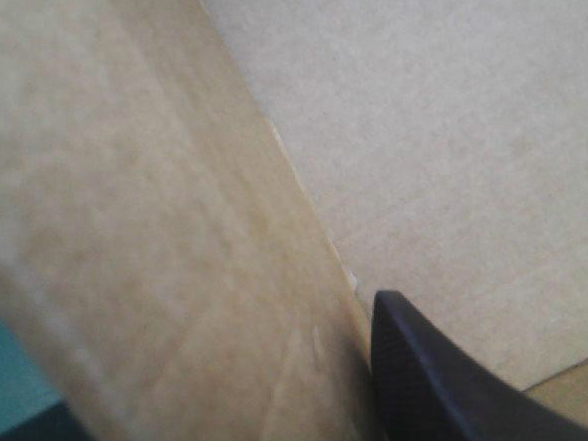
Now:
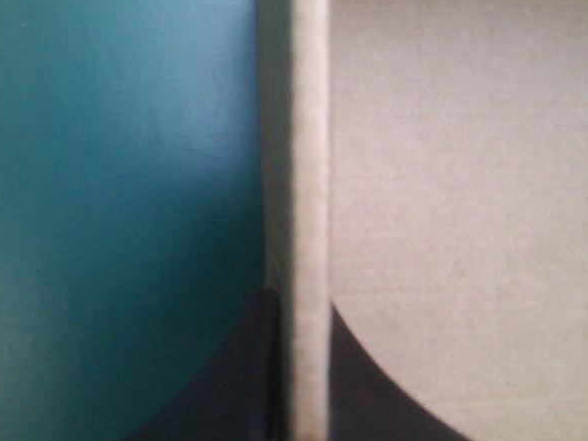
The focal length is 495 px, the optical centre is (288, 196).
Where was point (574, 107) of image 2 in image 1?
out of view
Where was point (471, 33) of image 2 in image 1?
out of view
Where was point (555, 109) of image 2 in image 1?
out of view
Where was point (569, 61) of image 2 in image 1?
out of view
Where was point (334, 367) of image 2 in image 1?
on the gripper
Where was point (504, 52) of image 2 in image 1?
out of view
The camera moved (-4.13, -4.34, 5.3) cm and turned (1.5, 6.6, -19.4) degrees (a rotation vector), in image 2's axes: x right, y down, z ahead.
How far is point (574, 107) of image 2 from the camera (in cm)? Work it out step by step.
Match in image 1: out of view, so can't triangulate
Depth: about 15.6 cm
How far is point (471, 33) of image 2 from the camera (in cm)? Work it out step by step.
Match in image 1: out of view, so can't triangulate
Depth: about 14.8 cm
